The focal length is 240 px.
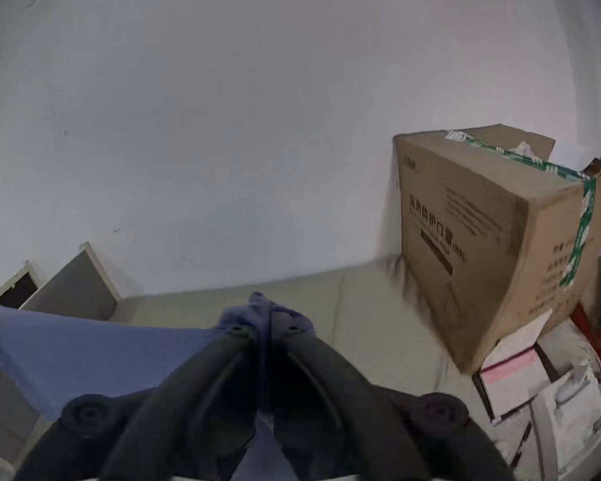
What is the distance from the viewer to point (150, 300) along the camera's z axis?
42.92 inches

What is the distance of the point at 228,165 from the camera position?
0.83 m

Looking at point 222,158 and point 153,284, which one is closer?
point 222,158

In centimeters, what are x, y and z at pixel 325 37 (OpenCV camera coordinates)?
(11.2, -65.6, 61.4)

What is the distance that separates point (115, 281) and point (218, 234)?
75.9 centimetres

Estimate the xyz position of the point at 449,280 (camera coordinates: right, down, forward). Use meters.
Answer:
(0.426, 0.119, 0.614)

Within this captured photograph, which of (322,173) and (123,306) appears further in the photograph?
(123,306)

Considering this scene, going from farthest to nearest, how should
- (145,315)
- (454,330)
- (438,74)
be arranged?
(145,315)
(438,74)
(454,330)

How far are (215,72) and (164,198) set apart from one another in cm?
53.8

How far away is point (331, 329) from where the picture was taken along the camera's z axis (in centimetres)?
78.2

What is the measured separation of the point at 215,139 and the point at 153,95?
12.06 inches

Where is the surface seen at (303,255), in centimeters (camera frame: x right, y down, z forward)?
(1.3, 6.3, 102.3)

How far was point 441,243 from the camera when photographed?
639 mm

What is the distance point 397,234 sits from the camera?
99.7 cm

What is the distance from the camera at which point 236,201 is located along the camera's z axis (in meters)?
0.90

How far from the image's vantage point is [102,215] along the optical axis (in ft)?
2.94

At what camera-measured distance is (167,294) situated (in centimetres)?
111.1

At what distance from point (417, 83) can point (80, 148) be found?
1.43m

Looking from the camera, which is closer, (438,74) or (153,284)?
(438,74)

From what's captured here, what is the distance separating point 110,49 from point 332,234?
47.25 inches

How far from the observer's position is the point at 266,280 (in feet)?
3.55

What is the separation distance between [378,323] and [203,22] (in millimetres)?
1182

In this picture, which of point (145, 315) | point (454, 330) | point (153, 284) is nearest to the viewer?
point (454, 330)
